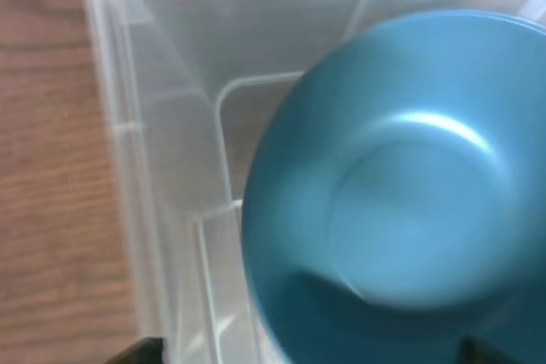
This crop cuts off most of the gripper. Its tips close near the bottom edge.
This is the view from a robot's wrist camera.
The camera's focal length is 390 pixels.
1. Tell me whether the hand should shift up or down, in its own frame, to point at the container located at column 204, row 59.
up
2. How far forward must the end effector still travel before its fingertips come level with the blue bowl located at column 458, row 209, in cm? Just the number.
12.2
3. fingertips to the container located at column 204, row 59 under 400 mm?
Yes.
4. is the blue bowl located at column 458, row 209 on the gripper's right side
Yes.
